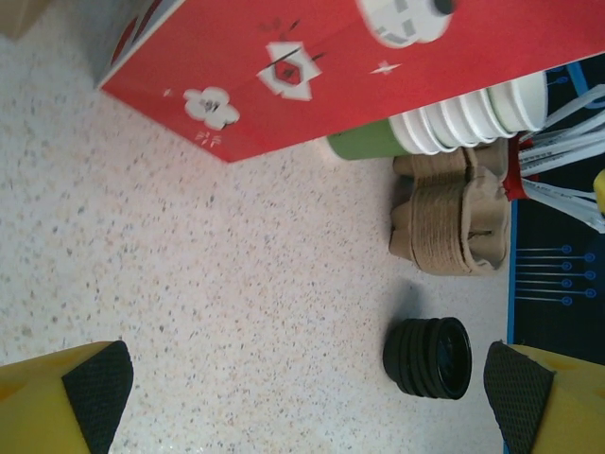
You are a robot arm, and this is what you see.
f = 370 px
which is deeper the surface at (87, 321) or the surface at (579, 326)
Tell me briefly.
That would be the surface at (579, 326).

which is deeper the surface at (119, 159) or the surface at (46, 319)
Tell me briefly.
That would be the surface at (119, 159).

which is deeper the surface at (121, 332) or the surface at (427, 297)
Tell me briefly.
That would be the surface at (427, 297).

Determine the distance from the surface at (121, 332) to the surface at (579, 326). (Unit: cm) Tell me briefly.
83.3 centimetres

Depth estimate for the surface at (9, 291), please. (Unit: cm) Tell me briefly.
Depth: 20.4 centimetres.

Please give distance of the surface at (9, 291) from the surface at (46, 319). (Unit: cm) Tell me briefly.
approx 2.5 centimetres

